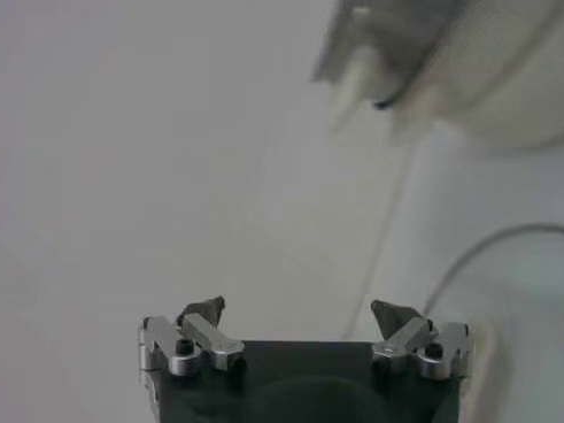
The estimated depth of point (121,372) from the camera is 63cm.
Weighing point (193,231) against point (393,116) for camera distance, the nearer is point (393,116).
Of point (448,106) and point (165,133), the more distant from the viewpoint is point (165,133).
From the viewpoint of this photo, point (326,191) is 65cm away.
